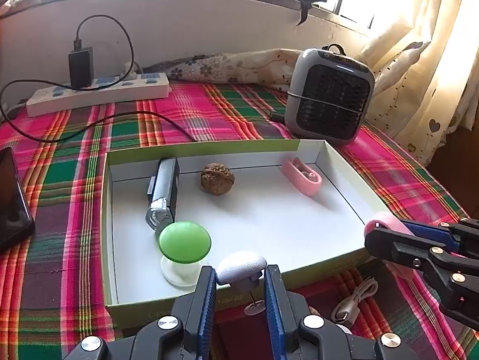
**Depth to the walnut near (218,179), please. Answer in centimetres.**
22.3 centimetres

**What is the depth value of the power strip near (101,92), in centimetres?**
33.8 centimetres

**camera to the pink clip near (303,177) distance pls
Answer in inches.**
10.0 inches

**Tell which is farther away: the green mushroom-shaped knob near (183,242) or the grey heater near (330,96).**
The grey heater

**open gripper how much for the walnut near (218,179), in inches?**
1.2 inches

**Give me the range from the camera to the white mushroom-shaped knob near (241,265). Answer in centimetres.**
11.6 centimetres

